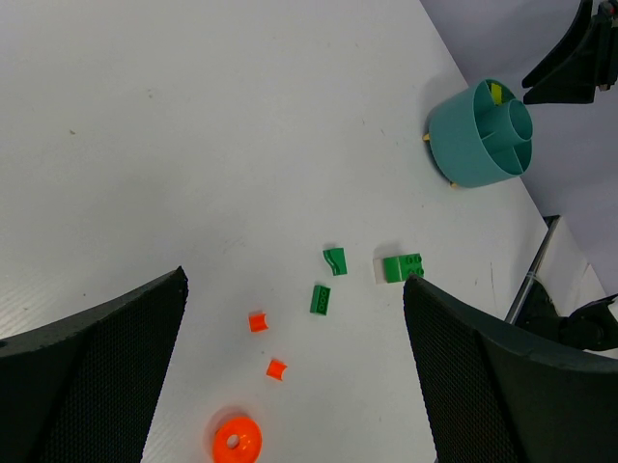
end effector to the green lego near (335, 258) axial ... 18 centimetres.
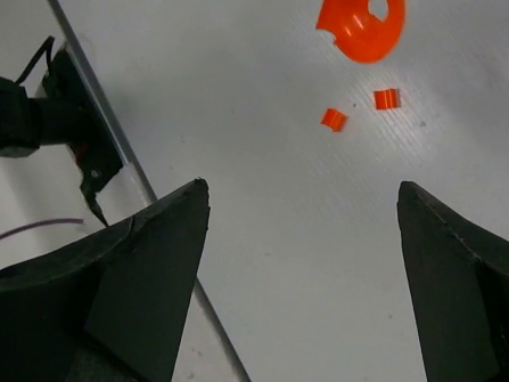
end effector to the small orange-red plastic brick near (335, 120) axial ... 18 centimetres.
